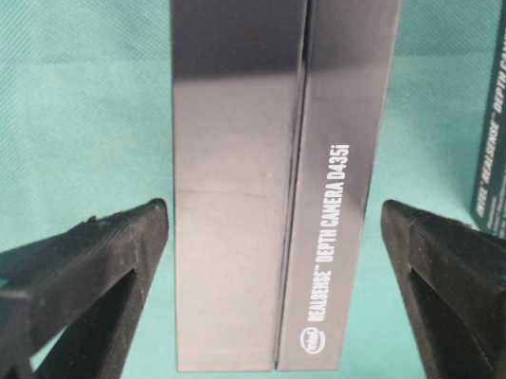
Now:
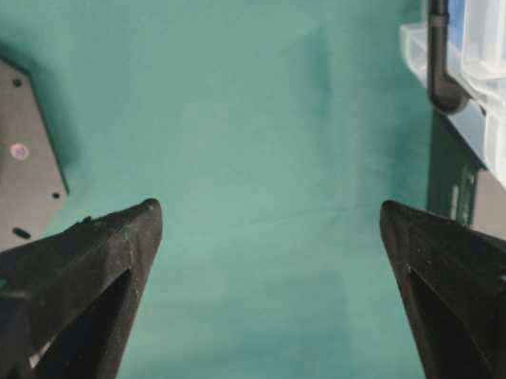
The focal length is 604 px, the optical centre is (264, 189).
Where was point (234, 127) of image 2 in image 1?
out of view
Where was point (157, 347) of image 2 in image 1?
out of view
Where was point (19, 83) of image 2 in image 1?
out of view
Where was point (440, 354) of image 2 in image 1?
on the gripper
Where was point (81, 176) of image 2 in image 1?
out of view
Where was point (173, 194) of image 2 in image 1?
out of view
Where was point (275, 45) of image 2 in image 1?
out of view
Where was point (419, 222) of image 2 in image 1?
on the gripper
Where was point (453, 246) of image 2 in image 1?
on the gripper
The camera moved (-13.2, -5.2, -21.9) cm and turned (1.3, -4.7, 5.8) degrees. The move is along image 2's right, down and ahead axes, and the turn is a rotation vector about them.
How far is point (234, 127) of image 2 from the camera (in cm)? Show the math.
Same point in image 1: out of view, so can't triangulate
Estimated depth ≈ 40.7 cm
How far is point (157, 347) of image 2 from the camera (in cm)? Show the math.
Same point in image 1: out of view, so can't triangulate
Estimated depth ≈ 50.1 cm
